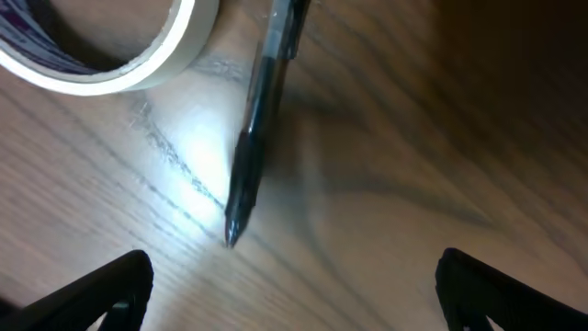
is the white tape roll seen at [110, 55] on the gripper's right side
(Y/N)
N

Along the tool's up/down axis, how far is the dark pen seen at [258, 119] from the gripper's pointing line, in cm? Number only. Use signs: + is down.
-3.5

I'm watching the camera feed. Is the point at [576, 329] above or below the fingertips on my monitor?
below

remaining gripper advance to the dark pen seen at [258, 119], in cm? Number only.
5.3

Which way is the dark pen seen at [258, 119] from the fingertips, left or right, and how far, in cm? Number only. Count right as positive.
-1.4

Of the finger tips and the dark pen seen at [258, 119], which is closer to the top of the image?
the dark pen seen at [258, 119]

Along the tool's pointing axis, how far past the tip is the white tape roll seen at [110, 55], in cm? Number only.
6.0

